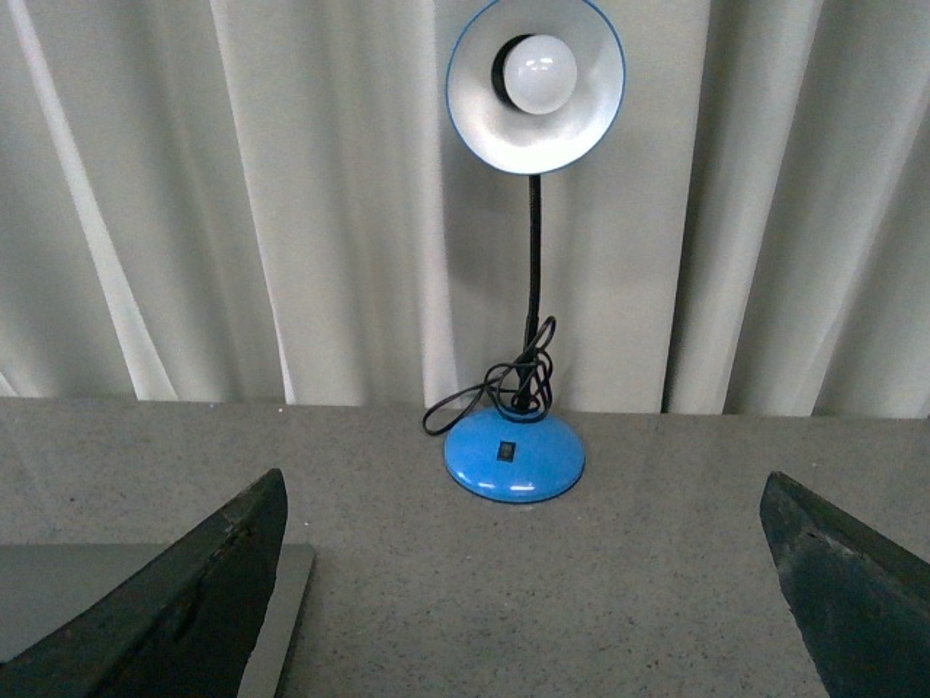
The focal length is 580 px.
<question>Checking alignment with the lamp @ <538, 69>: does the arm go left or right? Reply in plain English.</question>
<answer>That's right.</answer>
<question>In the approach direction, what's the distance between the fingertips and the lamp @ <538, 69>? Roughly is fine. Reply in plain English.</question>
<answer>That'd be 33 cm.</answer>
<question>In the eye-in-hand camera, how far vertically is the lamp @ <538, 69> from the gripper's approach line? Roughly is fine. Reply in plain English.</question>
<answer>Around 4 cm up, I think.</answer>
